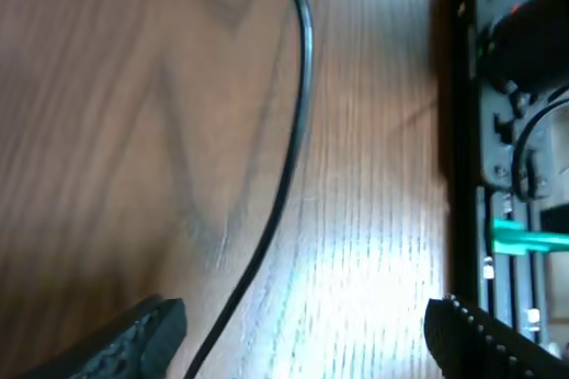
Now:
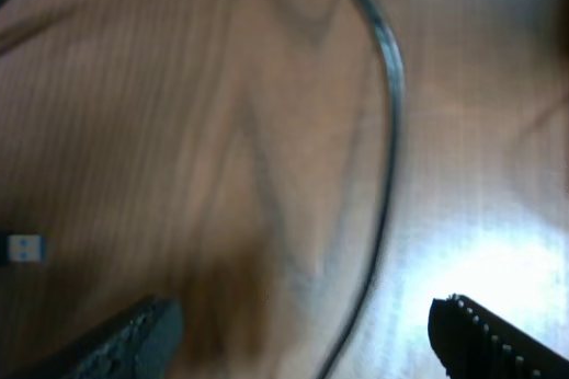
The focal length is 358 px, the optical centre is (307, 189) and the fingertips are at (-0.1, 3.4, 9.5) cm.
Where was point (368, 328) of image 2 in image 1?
[267, 282]
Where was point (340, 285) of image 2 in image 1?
[243, 242]
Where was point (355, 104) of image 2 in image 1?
[266, 85]
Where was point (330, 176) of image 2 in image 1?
[239, 144]
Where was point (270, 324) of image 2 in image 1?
[173, 277]
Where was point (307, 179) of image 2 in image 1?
[217, 144]
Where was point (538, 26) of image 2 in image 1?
[414, 47]
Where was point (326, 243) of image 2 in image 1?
[232, 204]
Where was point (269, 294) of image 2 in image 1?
[174, 247]
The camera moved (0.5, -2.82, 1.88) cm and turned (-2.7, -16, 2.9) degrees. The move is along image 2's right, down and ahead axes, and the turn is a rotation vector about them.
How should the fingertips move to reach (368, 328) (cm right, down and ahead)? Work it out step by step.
Same point in image 1: (267, 282)
Lens distortion: small
Without the rotation = (267, 282) rotated by (2.7, 16, -2.9) degrees = (372, 264)
Shift in y = 264 − 328 = -64 px
Pixels from centre = 264 − 189 = 75 px
Depth = (focal length × move down − pixels from centre × move ahead) ÷ shift = (358 × (-2.82) − 75 × 1.88) ÷ (-64) = (-1009.56 − 141) ÷ (-64) = -1150.56 ÷ (-64) = 18.0 cm
Right of the camera = (x − centre x) × depth ÷ focal length = (368 − 307) × 18.0 ÷ 358 = 3.1 cm
Down from the camera = (y − centre y) × depth ÷ focal length = (328 − 189) × 18.0 ÷ 358 = 7.0 cm
From the fingertips = (right, down, depth) − fingertips = (3.1, 7.0, 18.0) − (-0.1, 3.4, 9.5) = (3.2, 3.6, 8.5) cm
Is that point where the fingertips would close? no
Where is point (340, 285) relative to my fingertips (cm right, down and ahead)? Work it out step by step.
Same point in image 1: (243, 242)
Lens distortion: small
Without the rotation = (243, 242) rotated by (2.7, 16, -2.9) degrees = (346, 225)
Shift in y = 225 − 285 = -60 px
Pixels from centre = 225 − 189 = 36 px
Depth = (focal length × move down − pixels from centre × move ahead) ÷ shift = (358 × (-2.82) − 36 × 1.88) ÷ (-60) = (-1009.56 − 67.68) ÷ (-60) = -1077.24 ÷ (-60) = 18.0 cm
Right of the camera = (x − centre x) × depth ÷ focal length = (340 − 307) × 18.0 ÷ 358 = 1.7 cm
Down from the camera = (y − centre y) × depth ÷ focal length = (285 − 189) × 18.0 ÷ 358 = 4.8 cm
From the fingertips = (right, down, depth) − fingertips = (1.7, 4.8, 18.0) − (-0.1, 3.4, 9.5) = (1.8, 1.4, 8.5) cm
Is that point where the fingertips would close? no
